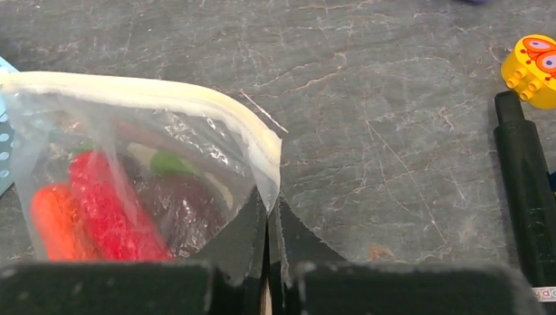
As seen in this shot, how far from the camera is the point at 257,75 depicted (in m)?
0.40

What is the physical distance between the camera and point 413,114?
0.37m

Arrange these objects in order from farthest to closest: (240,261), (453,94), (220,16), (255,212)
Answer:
(220,16) > (453,94) > (255,212) > (240,261)

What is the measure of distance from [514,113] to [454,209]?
0.10 metres

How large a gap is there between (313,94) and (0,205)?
1.068ft

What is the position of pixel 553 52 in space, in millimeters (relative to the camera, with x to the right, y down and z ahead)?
(239, -92, 338)

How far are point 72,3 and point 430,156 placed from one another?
44.6 cm

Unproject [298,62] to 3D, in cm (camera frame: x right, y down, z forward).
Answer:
(2.1, -9.8, 40.1)

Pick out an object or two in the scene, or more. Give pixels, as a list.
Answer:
- bag [190, 133]

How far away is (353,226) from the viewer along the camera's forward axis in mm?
334

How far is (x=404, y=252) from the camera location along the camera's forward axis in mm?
322

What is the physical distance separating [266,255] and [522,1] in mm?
438

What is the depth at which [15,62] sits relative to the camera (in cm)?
44.3

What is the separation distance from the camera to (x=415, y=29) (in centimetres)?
39.9

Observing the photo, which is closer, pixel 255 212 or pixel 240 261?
pixel 240 261

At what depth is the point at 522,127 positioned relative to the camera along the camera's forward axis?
321 mm

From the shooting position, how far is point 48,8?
46.9cm

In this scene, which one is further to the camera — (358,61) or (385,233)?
(358,61)
